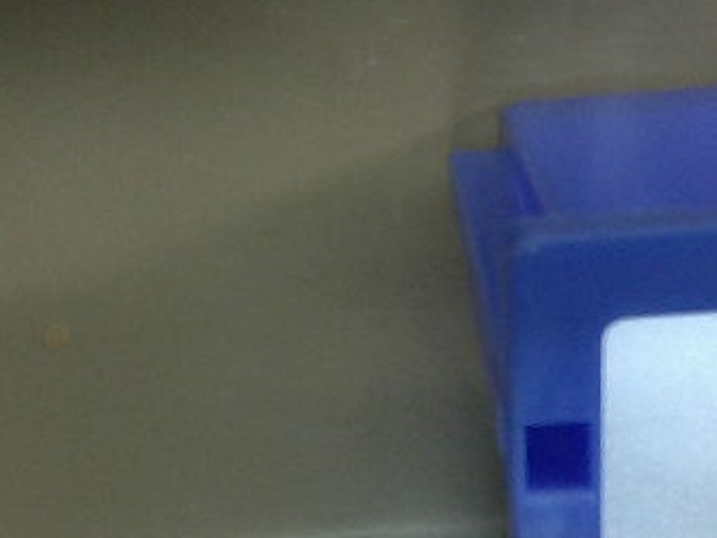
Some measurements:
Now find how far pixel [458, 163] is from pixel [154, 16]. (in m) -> About 0.081 m.
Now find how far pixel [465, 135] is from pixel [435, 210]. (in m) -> About 0.021 m.
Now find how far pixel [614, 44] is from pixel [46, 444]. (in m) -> About 0.186 m.
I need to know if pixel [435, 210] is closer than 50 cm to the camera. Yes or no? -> Yes.
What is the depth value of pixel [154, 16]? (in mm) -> Pixel [154, 16] sits about 244 mm away.
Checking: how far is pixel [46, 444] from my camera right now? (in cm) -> About 28.3 cm.
